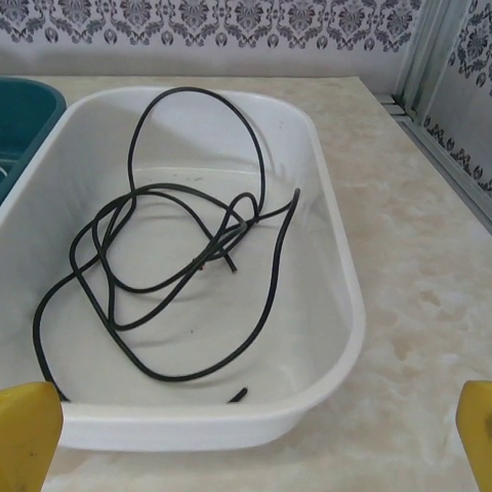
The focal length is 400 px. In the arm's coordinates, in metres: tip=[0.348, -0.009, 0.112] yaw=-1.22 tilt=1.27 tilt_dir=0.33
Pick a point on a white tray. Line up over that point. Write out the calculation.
White tray: pixel (341, 308)
Where the gripper would land: below the picture
Error right in the picture ≈ 0.038 m
Error up in the picture ≈ 0.065 m
Picture right, in the arm's axes = (cos(yaw), sin(yaw)) = (cos(-1.22), sin(-1.22)) = (0.344, -0.939)
Picture up, in the arm's axes = (-sin(yaw), cos(yaw)) = (0.939, 0.344)
Move = error right × picture right + error up × picture up = 0.038 × (0.344, -0.939) + 0.065 × (0.939, 0.344) = (0.074, -0.013) m
New position = tip + move = (0.348, -0.009) + (0.074, -0.013) = (0.422, -0.022) m
Length of the move = √(0.074² + (-0.013)²) = 0.075 m
Already lined up (within 0.02 m)? 0.075 ≥ 0.02, so no
